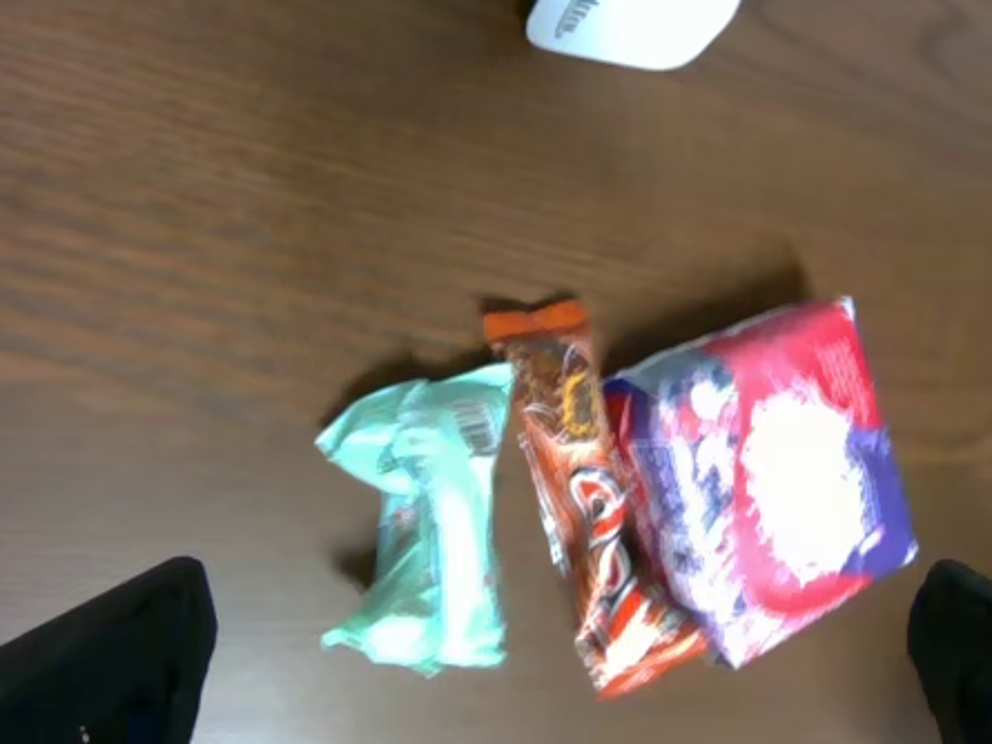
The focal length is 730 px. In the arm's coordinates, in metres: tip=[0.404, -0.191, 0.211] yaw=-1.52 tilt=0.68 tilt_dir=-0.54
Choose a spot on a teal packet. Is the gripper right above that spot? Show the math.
Teal packet: at (413, 439)
Going straight down, the gripper lands at: (341, 472)
Gap right in the image: about 0.023 m
Gap up in the image: about 0.013 m
Image right, in the arm's axes = (cos(yaw), sin(yaw)) = (cos(-1.52), sin(-1.52)) = (0.051, -0.999)
Image up, in the arm's axes = (-sin(yaw), cos(yaw)) = (0.999, 0.051)
Move = gap right * image right + gap up * image up = 0.023 * (0.051, -0.999) + 0.013 * (0.999, 0.051) = (0.014, -0.022) m
New position = tip + move = (0.404, -0.191) + (0.014, -0.022) = (0.418, -0.213) m
Length of the move = sqrt(0.014^2 + (-0.022)^2) = 0.026 m
Lined up (within 0.02 m)? 0.026 >= 0.02, so no
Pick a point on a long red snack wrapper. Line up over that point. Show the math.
Long red snack wrapper: at (636, 635)
Going straight down, the gripper lands at: (341, 472)
Gap right in the image: about 0.115 m
Gap up in the image: about -0.067 m
Image right, in the arm's axes = (cos(yaw), sin(yaw)) = (cos(-1.52), sin(-1.52)) = (0.051, -0.999)
Image up, in the arm's axes = (-sin(yaw), cos(yaw)) = (0.999, 0.051)
Move = gap right * image right + gap up * image up = 0.115 * (0.051, -0.999) + (-0.067) * (0.999, 0.051) = (-0.061, -0.118) m
New position = tip + move = (0.404, -0.191) + (-0.061, -0.118) = (0.343, -0.309) m
Length of the move = sqrt((-0.061)^2 + (-0.118)^2) = 0.133 m
Lined up before moving (within 0.02 m)? 0.133 >= 0.02, so no
